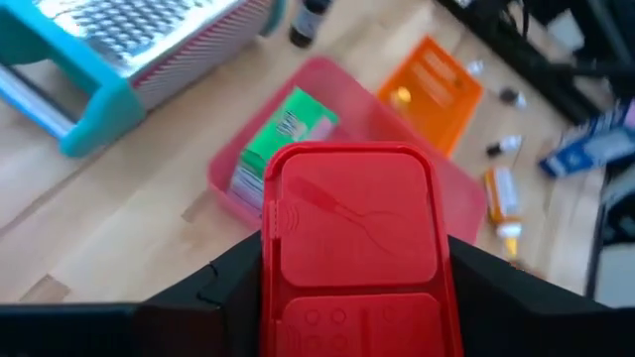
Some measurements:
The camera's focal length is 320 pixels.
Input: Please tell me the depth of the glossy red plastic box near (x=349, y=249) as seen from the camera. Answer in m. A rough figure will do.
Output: Close to 0.08 metres.
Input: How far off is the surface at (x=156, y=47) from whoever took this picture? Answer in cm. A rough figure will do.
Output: That's 25 centimetres.
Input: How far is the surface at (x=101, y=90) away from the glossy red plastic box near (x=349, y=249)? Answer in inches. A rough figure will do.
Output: Somewhere around 10 inches.
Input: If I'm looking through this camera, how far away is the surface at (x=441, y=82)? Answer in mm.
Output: 455 millimetres from the camera.
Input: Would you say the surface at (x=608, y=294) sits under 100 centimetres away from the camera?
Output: Yes
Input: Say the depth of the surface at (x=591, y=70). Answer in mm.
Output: 523 millimetres or so.
